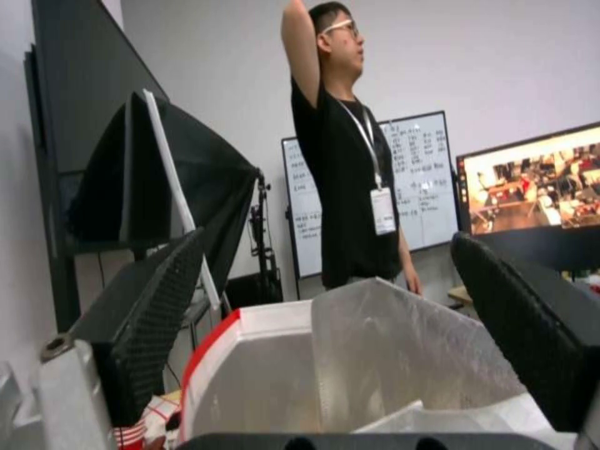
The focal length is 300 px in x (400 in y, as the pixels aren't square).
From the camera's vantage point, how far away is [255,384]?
369mm

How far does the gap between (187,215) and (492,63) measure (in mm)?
3011

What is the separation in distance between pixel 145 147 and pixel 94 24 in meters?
0.339

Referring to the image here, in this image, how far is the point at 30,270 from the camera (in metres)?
0.779

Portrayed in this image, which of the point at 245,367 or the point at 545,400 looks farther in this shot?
the point at 245,367

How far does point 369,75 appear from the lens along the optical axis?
277.3 centimetres

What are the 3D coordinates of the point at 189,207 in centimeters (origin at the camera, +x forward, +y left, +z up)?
(117.4, 43.1, 5.2)

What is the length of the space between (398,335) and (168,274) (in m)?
0.288

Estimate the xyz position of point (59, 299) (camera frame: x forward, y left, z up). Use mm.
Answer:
(771, 616, -143)

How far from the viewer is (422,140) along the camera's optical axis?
9.046 feet

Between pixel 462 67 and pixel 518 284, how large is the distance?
329.2 cm

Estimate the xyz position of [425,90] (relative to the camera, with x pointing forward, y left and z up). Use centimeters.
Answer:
(280.3, -116.3, 93.4)

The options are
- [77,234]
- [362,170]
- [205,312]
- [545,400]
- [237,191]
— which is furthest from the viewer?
[205,312]

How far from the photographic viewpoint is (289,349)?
0.375 meters

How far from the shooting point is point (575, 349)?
0.068 metres

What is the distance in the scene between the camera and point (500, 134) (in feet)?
9.335

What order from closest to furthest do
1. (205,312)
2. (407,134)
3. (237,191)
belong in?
(237,191), (205,312), (407,134)

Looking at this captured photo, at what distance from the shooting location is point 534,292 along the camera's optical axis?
0.082m

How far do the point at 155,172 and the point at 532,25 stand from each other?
346.7 centimetres

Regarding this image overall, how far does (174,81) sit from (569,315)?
296.1 centimetres

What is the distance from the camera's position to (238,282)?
2.657 metres

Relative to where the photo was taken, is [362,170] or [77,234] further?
[362,170]

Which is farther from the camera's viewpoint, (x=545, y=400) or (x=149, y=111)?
(x=149, y=111)
